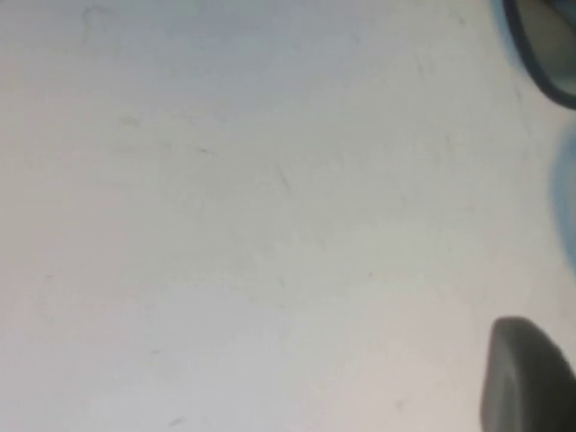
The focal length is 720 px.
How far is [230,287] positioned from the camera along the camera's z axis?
0.809 ft

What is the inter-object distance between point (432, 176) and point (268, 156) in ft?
0.189

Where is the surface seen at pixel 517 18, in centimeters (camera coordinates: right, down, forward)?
(7.7, -6.6, 24.7)

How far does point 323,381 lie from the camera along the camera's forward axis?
0.838ft

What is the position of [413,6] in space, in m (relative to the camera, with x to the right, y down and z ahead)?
(0.042, -0.070, 0.245)

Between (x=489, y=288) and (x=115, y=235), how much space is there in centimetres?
13.1

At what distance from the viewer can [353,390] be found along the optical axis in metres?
0.257

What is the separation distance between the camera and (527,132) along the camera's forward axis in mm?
253

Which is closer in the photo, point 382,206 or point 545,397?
point 545,397

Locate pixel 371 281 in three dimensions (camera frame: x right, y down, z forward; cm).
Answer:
(3.0, 2.3, 25.5)

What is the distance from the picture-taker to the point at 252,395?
248 mm

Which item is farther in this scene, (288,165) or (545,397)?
(288,165)

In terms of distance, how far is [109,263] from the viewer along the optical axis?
0.744ft

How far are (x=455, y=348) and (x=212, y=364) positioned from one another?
0.088 metres

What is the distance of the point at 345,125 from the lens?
0.816 ft

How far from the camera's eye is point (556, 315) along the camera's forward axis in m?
0.262

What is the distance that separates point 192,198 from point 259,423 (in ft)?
0.264

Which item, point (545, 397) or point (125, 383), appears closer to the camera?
point (545, 397)

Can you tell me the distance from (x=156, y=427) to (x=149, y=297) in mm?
42

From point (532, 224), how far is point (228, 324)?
0.112 m

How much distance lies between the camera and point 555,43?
0.248 m
